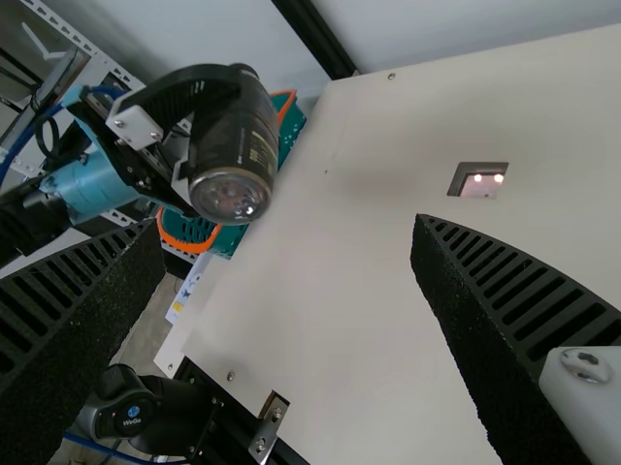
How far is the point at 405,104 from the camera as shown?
0.61 meters

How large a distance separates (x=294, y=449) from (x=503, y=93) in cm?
51.6

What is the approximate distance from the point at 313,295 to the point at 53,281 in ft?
1.52

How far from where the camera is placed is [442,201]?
1.557ft

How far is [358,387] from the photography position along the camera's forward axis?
42.7 centimetres

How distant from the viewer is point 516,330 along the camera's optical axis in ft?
0.23

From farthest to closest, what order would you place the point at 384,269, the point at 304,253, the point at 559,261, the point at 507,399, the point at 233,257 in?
the point at 233,257
the point at 304,253
the point at 384,269
the point at 559,261
the point at 507,399

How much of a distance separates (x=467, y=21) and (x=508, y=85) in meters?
0.15

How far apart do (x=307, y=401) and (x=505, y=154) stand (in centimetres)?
38.1

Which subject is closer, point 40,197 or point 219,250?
point 40,197

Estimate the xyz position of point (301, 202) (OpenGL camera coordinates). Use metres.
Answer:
(-0.017, 0.050, -0.652)

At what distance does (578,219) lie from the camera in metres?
0.37

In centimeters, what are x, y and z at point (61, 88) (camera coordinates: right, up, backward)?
(-69.1, 39.8, -104.3)

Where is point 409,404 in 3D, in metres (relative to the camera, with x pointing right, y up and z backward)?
(0.100, -0.175, -0.384)

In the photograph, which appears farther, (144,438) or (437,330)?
(144,438)

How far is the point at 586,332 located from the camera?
0.07 metres

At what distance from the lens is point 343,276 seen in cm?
51.7

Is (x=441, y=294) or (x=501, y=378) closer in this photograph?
(x=501, y=378)

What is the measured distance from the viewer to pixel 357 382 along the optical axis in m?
0.43

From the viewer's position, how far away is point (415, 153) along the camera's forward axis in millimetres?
542

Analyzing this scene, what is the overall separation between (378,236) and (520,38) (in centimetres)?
36.5

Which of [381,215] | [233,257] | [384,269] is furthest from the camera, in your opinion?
[233,257]

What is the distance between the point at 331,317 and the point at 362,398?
0.366ft
